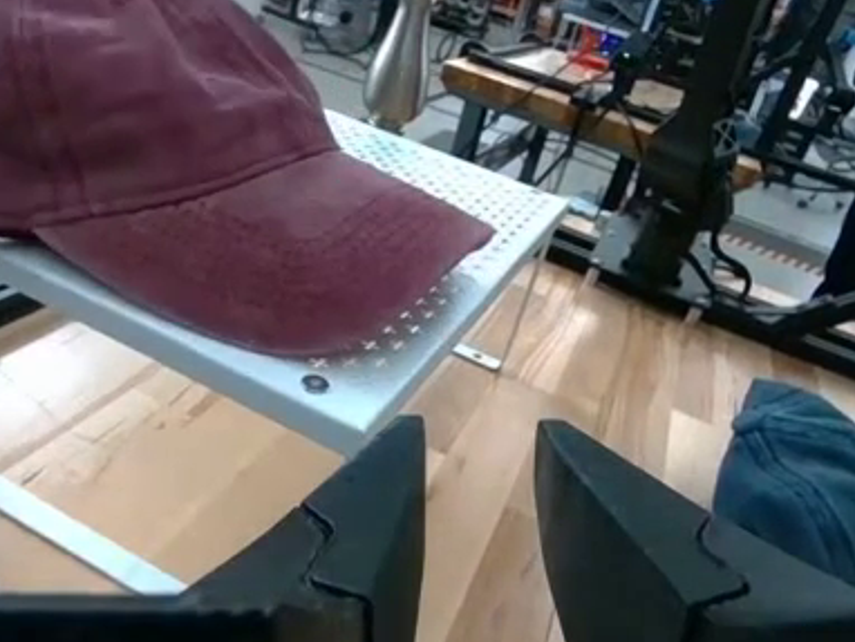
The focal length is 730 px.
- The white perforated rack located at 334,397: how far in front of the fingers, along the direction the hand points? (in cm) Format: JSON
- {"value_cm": 13}
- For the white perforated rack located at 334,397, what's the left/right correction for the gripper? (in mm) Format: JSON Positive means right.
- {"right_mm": -39}
